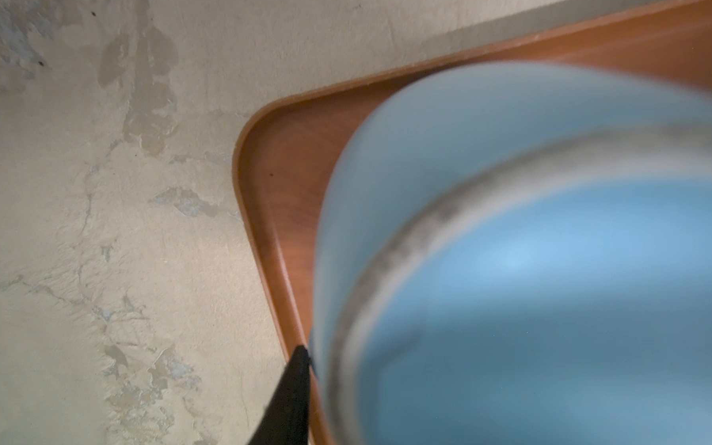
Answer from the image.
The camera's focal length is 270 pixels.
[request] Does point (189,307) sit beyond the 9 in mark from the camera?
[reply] No
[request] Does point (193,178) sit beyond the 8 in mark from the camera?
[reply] No
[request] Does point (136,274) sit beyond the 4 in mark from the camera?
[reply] Yes
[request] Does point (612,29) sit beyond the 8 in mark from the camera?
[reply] No
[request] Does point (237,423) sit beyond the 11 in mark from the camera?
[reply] No
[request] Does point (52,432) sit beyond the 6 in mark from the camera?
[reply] Yes
